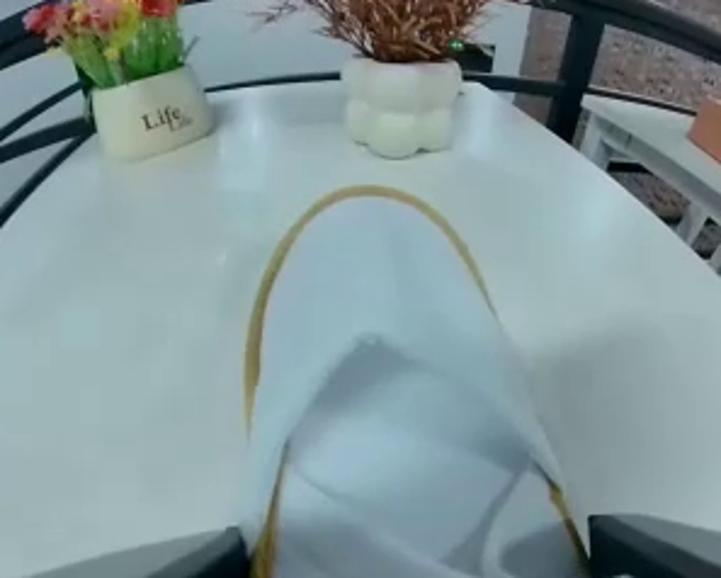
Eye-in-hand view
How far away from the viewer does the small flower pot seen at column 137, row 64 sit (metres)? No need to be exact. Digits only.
0.35
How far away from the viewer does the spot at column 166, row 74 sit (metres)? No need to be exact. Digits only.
0.37
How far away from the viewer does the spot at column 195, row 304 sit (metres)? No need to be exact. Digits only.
0.21
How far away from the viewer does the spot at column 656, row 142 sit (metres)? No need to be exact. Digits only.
0.52
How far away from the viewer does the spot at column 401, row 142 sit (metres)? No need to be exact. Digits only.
0.34
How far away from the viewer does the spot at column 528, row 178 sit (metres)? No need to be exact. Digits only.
0.32
